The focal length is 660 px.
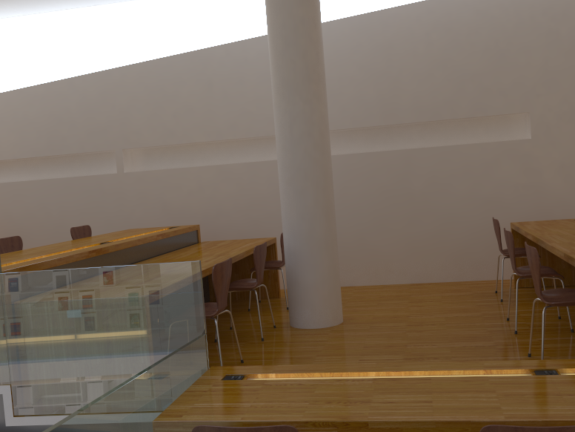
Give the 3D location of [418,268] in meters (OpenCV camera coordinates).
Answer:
(1.35, 0.54, 6.75)

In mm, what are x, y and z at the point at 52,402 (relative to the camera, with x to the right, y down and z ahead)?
(-1248, 989, 3490)

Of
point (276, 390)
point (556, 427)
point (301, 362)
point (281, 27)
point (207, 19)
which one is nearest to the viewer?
point (556, 427)

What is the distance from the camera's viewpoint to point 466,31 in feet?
21.4

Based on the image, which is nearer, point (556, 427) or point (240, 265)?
point (556, 427)

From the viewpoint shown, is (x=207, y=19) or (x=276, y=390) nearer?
(x=276, y=390)

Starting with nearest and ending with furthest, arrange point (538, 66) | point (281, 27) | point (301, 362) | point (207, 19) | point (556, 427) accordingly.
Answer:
point (556, 427) < point (301, 362) < point (281, 27) < point (538, 66) < point (207, 19)

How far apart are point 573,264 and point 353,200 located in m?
3.38

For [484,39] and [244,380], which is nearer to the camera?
[244,380]

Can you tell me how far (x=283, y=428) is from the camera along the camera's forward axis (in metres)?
2.21

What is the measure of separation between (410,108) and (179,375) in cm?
442

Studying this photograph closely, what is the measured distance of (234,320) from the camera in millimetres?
5611

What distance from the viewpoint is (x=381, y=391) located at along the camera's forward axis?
276 cm

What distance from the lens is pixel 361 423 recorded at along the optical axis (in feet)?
8.04

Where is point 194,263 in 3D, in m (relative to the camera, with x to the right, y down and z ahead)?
(-0.47, 0.24, 3.34)

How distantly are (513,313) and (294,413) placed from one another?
300 centimetres

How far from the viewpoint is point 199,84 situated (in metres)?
7.08

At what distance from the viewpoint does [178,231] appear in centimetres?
606

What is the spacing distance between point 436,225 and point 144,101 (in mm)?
3411

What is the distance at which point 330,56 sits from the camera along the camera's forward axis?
6790mm

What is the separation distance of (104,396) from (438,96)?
505 cm

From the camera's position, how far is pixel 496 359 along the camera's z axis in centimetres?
388

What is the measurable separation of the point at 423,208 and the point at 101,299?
4.07 m
